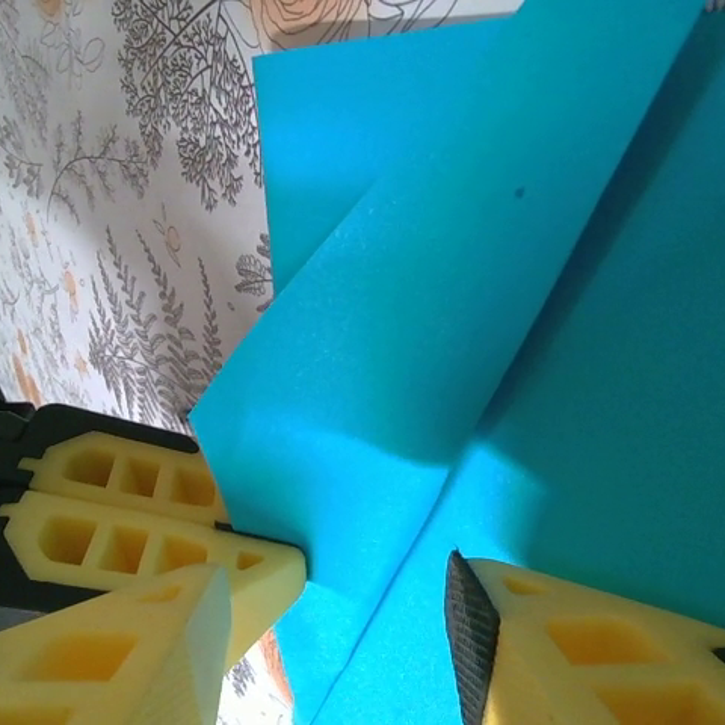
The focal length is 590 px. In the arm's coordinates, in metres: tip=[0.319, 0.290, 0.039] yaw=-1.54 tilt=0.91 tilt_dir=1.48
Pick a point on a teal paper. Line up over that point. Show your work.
Teal paper: at (621, 468)
Where the gripper would land: (452, 524)
Gap right in the picture ≈ 0.028 m
Gap up in the picture ≈ 0.023 m
Picture right, in the arm's axes = (cos(yaw), sin(yaw)) = (cos(-1.54), sin(-1.54)) = (0.031, -1.000)
Picture up, in the arm's axes = (-sin(yaw), cos(yaw)) = (1.000, 0.031)
Move = gap right · picture right + gap up · picture up = 0.028 · (0.031, -1.000) + 0.023 · (1.000, 0.031) = (0.024, -0.027) m
Goal = tip + move = (0.319, 0.290) + (0.024, -0.027) = (0.343, 0.263) m
Distance to move = √(0.024² + (-0.027)²) = 0.036 m
Already lined up (within 0.02 m)? 0.036 ≥ 0.02, so no
